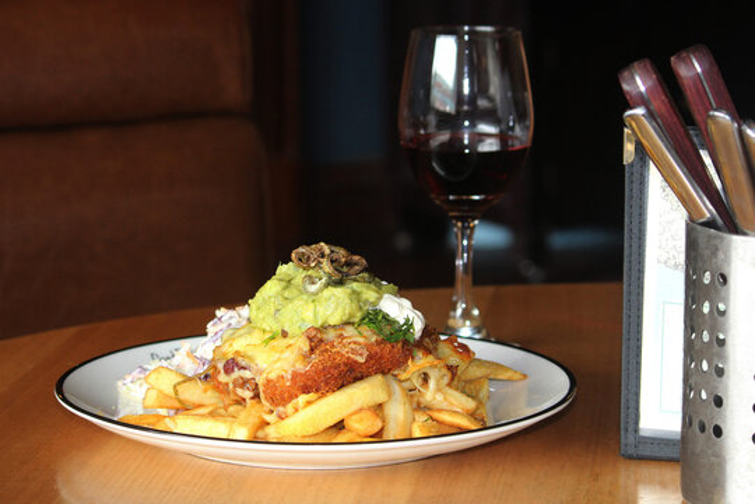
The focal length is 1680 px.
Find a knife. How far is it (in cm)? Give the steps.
Location: (673, 132)
Endpoints: (631, 65), (734, 231)
Apparent span = sqrt((734 - 631)^2 + (231 - 65)^2) = 195 px
Real span ≈ 10.0 cm
Depth = focal length * real span / apparent span = 1680 * 10.0 / 195 = 86.2 cm
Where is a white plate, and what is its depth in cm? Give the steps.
Location: (504, 412)
Endpoints: (67, 408), (571, 399)
Apparent span = sqrt((571 - 67)^2 + (408 - 399)^2) = 504 px
Real span ≈ 29.7 cm
Depth = focal length * real span / apparent span = 1680 * 29.7 / 504 = 99.0 cm
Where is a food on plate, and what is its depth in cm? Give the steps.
Location: (316, 366)
Endpoints: (120, 380), (523, 374)
Apparent span = sqrt((523 - 120)^2 + (380 - 374)^2) = 403 px
Real span ≈ 22.6 cm
Depth = focal length * real span / apparent span = 1680 * 22.6 / 403 = 94.2 cm
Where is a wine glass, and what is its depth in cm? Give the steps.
Location: (466, 132)
Endpoints: (463, 333), (466, 25)
Apparent span = sqrt((466 - 463)^2 + (333 - 25)^2) = 308 px
Real span ≈ 21.7 cm
Depth = focal length * real span / apparent span = 1680 * 21.7 / 308 = 118.4 cm
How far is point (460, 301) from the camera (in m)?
1.20
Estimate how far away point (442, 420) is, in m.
0.92
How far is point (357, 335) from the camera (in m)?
0.94
